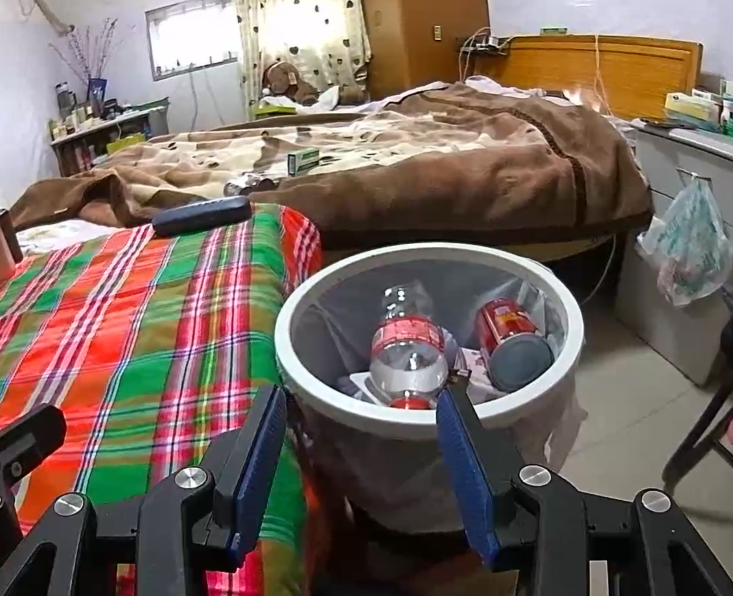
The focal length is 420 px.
how much deeper in the frame is the spot at (629, 162) than the spot at (236, 410)
Measure in inches. No need to be exact. Don't use digits. -> Twenty-four inches
Give an estimate of the distance between the spot at (236, 410) and the spot at (278, 196). Measure in inches. No need to be exact. Don't use digits. -> Twenty-five inches
Can you tell how far the spot at (629, 190) is from the camera? Measure in inches. No need to be exact. Don't use digits. -> Thirty-three inches
Tell me the distance from the camera to the spot at (539, 446). Measure in inches. No need to be exact. Don't use digits. -> Eleven inches
How far into the scene is the spot at (178, 249), counting from the camera? Measure in inches. No need to be exact. Don't use digits. -> Nineteen inches
Which is the more distant of the spot at (278, 196) and the spot at (243, 120)? -> The spot at (243, 120)
